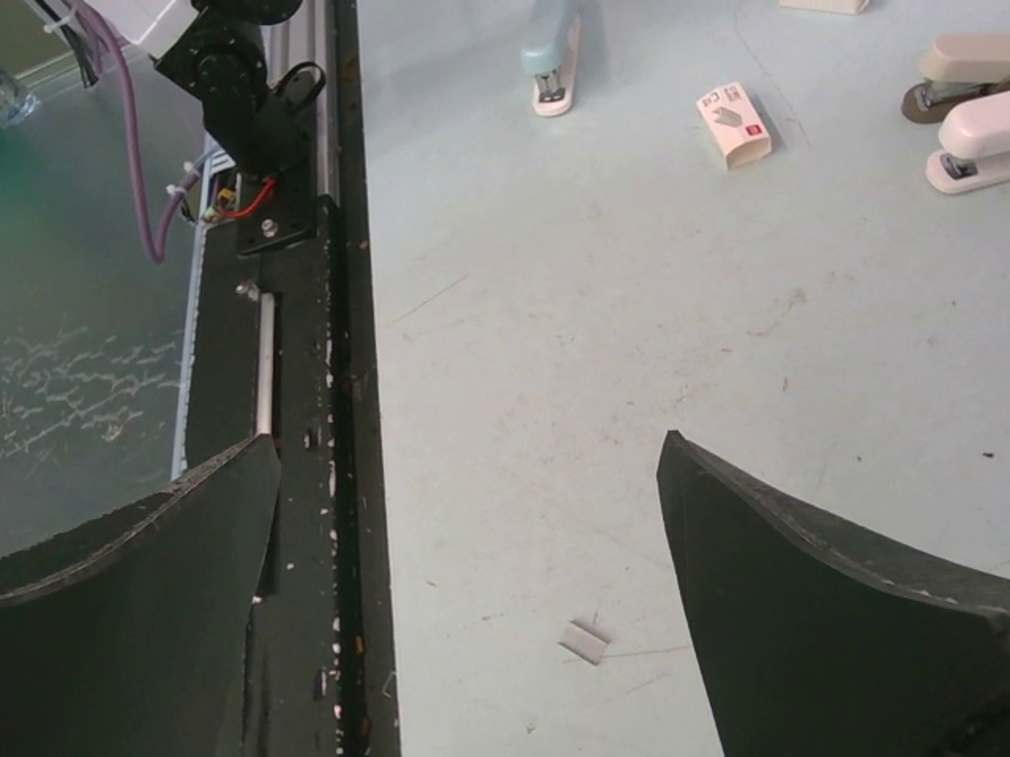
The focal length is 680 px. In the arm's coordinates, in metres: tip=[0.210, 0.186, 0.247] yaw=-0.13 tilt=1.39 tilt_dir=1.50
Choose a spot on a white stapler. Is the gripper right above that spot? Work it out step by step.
White stapler: pixel (557, 55)
Going straight down, the gripper lands at: (611, 619)
Error right in the image ≈ 0.006 m (measured in the arm's xy plane; from this camera angle, the point appears left of the landing spot)
Error up in the image ≈ 0.371 m
Image right, in the arm's axes = (cos(yaw), sin(yaw)) = (cos(-0.13), sin(-0.13)) = (0.992, -0.130)
Image up, in the arm's axes = (-sin(yaw), cos(yaw)) = (0.130, 0.992)
Move = error right × image right + error up × image up = 0.006 × (0.992, -0.130) + 0.371 × (0.130, 0.992) = (0.054, 0.367) m
New position = tip + move = (0.210, 0.186) + (0.054, 0.367) = (0.264, 0.553) m
Length of the move = √(0.054² + 0.367²) = 0.371 m
Lined up (within 0.02 m)? 0.371 ≥ 0.02, so no
